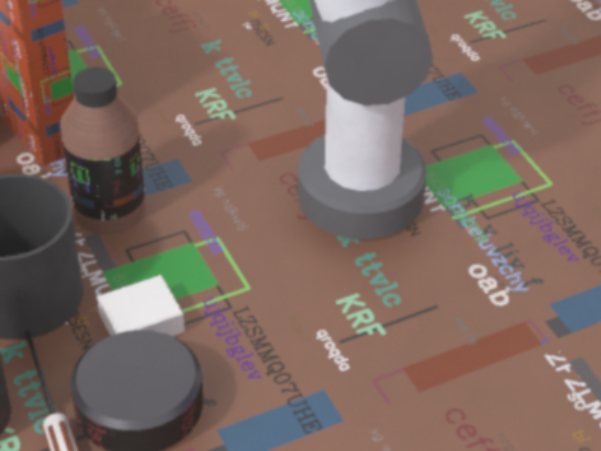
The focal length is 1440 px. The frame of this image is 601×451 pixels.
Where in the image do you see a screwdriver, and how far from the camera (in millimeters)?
(64, 450), 918 millimeters

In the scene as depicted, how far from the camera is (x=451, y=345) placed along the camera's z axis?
1.005m

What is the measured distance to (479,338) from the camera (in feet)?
3.313

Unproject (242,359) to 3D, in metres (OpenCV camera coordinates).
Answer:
(-0.040, 0.093, 0.995)

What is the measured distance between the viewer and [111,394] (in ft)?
3.043

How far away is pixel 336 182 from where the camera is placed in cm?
107.3

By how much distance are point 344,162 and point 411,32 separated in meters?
0.135

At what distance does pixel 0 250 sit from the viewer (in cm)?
105.3

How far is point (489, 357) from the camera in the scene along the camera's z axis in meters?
0.997

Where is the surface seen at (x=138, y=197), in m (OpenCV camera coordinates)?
(-0.121, -0.021, 1.076)

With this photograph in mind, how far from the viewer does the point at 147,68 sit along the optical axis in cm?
122.5

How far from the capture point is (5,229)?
1041mm

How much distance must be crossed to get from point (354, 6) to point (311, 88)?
26.2 centimetres
